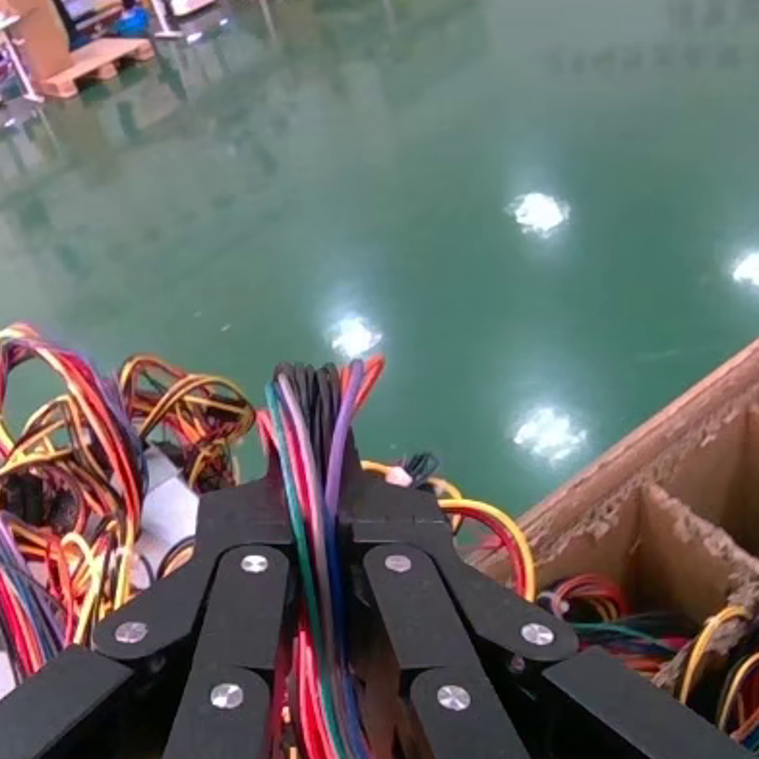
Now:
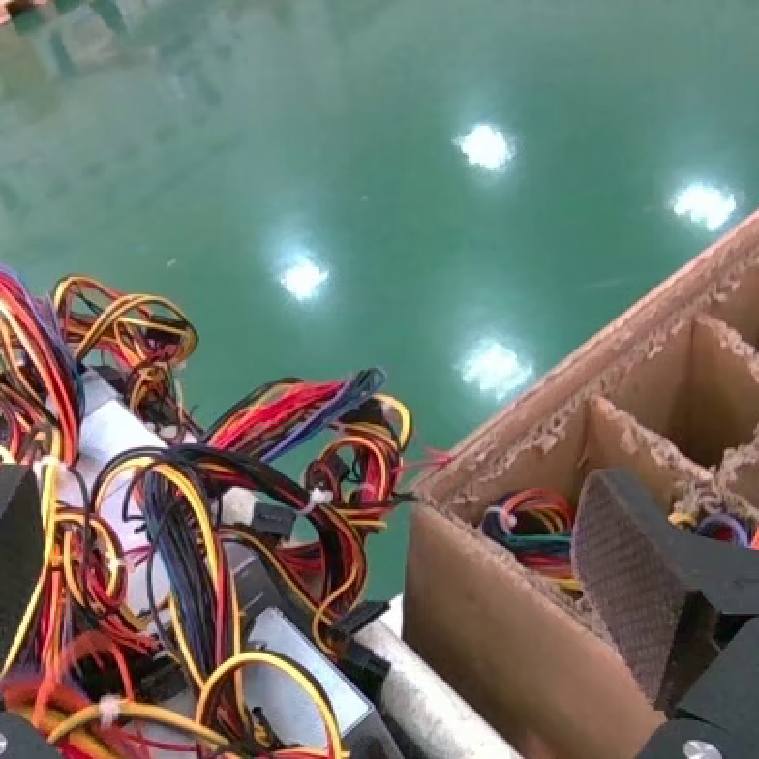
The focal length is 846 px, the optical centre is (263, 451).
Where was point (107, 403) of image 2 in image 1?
[168, 480]
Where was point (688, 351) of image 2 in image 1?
[742, 440]
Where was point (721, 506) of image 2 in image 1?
out of view
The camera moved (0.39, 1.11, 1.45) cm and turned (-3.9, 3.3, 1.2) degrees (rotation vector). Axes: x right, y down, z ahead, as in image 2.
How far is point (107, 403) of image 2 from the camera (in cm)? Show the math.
Match in image 1: (168, 480)
Lens distortion: small
With the camera's turn undone = (168, 480) rotated by (3.9, -3.3, -1.2) degrees = (118, 425)
Parallax in y = 425 − 403 = 22 px
Pixels from centre = 425 − 451 = -26 px
Depth = (focal length × move down − pixels from centre × move ahead) ÷ parallax = (846 × 1.11 − (-26) × 1.45) ÷ 22 = (939.06 − (-37.7)) ÷ 22 = 976.76 ÷ 22 = 44.4 cm
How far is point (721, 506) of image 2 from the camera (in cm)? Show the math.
Match in image 1: out of view, so can't triangulate
Estimated depth ≈ 36.5 cm
